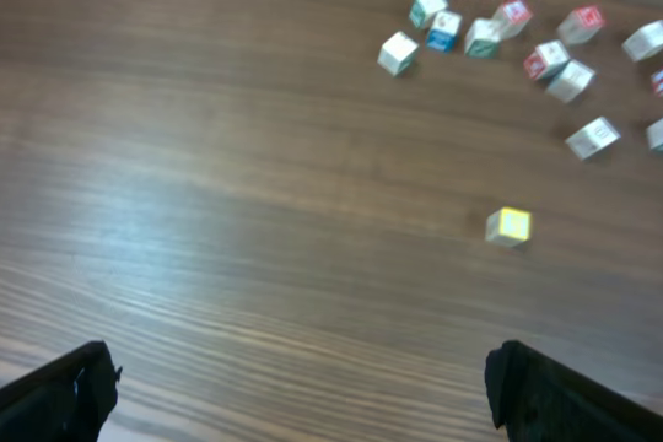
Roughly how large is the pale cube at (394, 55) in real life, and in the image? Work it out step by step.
True size ≈ 4.2 cm
Edge pixels: (384, 66), (411, 40)
Size in the image = √((411 − 384)² + (66 − 40)²) = 37 px
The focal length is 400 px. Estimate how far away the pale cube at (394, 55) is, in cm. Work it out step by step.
Depth = focal length × true size / size in the image = 400 × 4.2 / 37 = 45.4 cm
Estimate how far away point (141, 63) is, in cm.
48.7
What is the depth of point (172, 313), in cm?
39.8
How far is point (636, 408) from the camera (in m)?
0.06
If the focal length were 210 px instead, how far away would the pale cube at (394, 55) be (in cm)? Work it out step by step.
Depth = focal length × true size / size in the image = 210 × 4.2 / 37 = 23.8 cm
